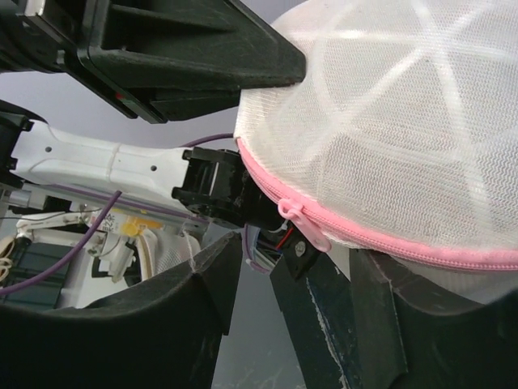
Sideways move to line up with the pink zipper at (302, 215), please. [mm] Tell me briefly.
4 mm to the right or so.
The pink zipper at (302, 215) is how far from the camera (mm)? Tell me briefly.
128 mm.
